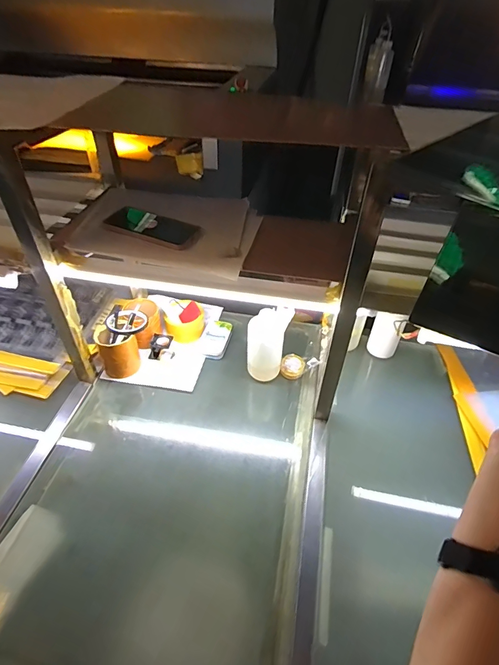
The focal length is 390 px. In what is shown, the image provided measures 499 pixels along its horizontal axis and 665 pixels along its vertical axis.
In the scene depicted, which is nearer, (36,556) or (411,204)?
(36,556)

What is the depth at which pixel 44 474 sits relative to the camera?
27.78 inches

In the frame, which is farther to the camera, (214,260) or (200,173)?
(200,173)

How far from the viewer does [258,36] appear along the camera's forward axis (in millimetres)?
2079

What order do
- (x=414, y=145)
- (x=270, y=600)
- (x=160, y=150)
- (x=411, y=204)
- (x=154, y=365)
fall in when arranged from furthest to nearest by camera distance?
(x=160, y=150) > (x=411, y=204) > (x=154, y=365) > (x=270, y=600) > (x=414, y=145)

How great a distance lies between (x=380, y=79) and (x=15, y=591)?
87.84 inches

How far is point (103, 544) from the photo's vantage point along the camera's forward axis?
646 mm

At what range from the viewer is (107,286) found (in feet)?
3.501

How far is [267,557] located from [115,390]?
47.0 centimetres

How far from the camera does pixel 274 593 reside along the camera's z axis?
1.887 ft

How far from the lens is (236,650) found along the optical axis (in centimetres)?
54.0

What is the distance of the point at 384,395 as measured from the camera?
95.8 centimetres

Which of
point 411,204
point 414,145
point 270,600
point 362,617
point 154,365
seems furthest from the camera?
point 411,204

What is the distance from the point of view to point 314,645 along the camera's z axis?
524mm

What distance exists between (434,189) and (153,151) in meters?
1.409

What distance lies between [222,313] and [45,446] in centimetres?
52.3

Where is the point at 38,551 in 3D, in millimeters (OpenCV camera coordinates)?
(-344, 356, 626)

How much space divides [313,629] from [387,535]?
27.1cm

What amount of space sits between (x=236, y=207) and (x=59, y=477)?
2.001ft

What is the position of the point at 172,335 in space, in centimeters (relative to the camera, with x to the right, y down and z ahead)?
(-18.3, 0.8, 91.8)

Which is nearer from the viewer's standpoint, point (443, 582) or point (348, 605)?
point (443, 582)

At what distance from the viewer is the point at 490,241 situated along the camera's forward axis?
174.0cm

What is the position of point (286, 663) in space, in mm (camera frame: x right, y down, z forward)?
(49, 435, 507)
